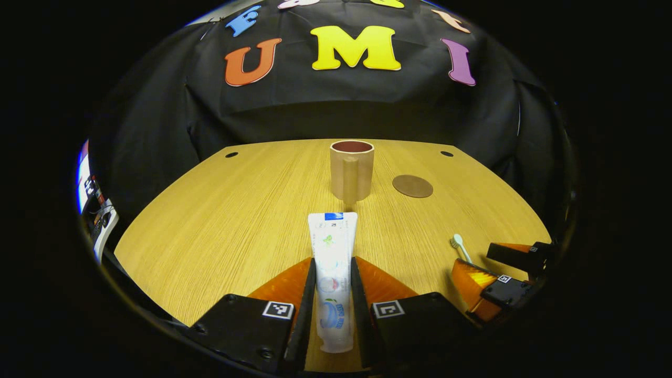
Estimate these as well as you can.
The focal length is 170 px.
In the camera's frame, with x right, y down, z forward, what is the (x, y, z) position of the beige cup in millimeters?
=> [26, -67, 241]
I need the 3D location of the white toothpaste tube in the camera's coordinate frame (x right, y down, z forward). What is it in millimeters?
=> [-1, 31, 135]
